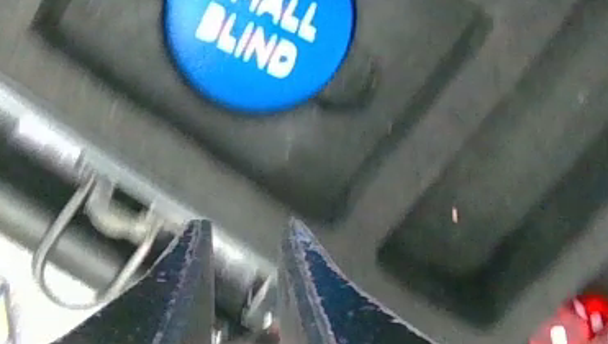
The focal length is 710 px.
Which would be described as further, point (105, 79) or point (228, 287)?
point (228, 287)

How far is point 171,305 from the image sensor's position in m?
0.095

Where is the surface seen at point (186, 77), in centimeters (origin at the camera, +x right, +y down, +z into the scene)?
(-3.1, -2.5, 18.2)

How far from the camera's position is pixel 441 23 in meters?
0.179

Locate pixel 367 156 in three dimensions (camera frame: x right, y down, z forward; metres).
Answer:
(0.017, -0.004, 0.189)

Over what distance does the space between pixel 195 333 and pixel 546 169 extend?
14.0 cm

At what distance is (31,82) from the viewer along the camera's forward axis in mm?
167

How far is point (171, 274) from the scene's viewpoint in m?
0.108

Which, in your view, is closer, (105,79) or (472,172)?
(105,79)

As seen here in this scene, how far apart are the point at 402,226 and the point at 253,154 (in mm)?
50

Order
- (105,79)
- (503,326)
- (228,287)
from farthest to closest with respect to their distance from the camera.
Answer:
(228,287)
(503,326)
(105,79)

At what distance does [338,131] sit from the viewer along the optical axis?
0.619ft

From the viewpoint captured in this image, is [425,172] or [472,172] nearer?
[425,172]

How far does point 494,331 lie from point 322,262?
0.321ft

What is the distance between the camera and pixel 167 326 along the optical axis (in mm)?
88

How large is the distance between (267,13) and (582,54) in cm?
8.6

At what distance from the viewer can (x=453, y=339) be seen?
0.197 m

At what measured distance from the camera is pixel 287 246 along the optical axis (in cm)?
12.7

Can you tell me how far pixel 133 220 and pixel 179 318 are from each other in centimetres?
12.2

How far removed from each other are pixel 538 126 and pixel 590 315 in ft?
0.188

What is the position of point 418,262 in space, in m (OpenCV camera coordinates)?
(0.033, 0.026, 0.208)

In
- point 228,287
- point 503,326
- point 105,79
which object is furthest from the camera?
point 228,287

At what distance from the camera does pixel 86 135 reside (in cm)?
17.2
